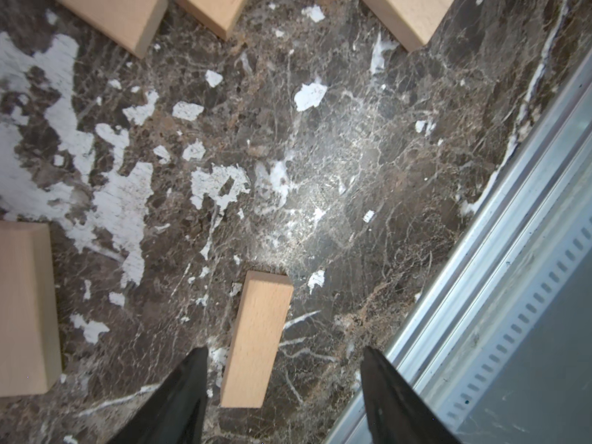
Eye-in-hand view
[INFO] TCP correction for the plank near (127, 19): left by 68 mm, then up by 113 mm
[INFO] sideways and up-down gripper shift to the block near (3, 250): left by 134 mm, then up by 24 mm
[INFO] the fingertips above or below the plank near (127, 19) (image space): below
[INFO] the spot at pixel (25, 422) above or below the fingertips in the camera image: below
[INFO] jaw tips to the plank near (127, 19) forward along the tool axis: 70 mm
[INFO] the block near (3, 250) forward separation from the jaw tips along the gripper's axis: 37 mm
